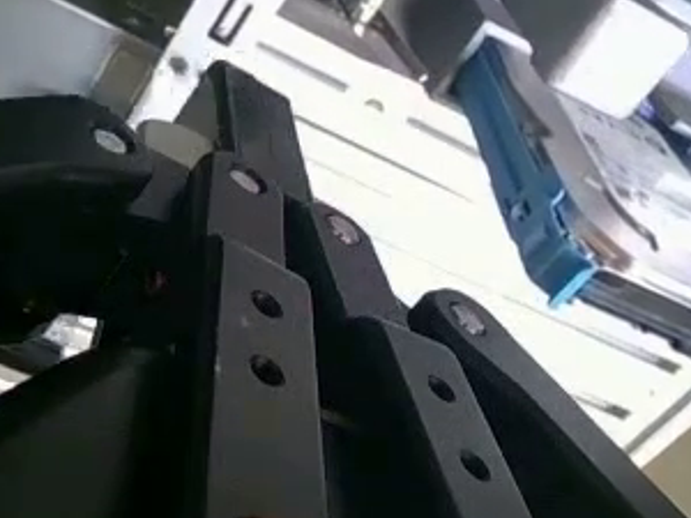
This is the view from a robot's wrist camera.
- Roughly how far is the spot at 461,8 from the spot at 399,100 in the actual scene?
- 6.2 centimetres
- How far does the camera sit from the spot at 399,100?
- 40.3 centimetres
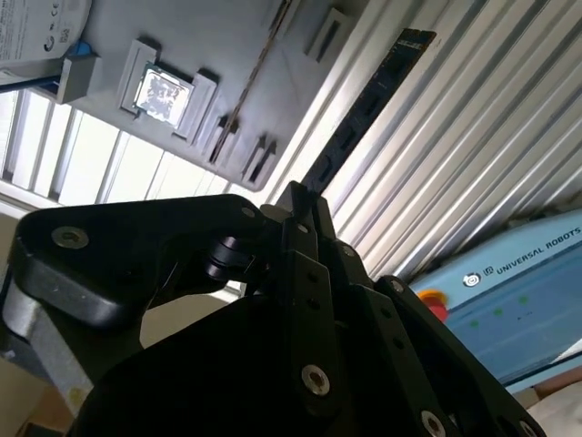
- Roughly how far is the spot at 80,158 from the spot at 408,214 in the actual scene?
- 30.7 centimetres
- How far does the camera sit from the spot at 80,158?
- 31.4 centimetres
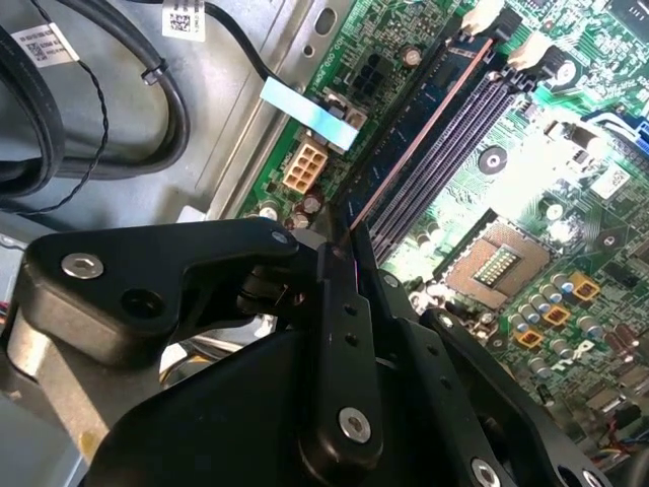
- Roughly how far is the spot at 578,237 from the spot at 257,279 in the actual scene?
- 15.8 centimetres
- How far does the camera sit from the spot at 382,253?
- 18.0 centimetres
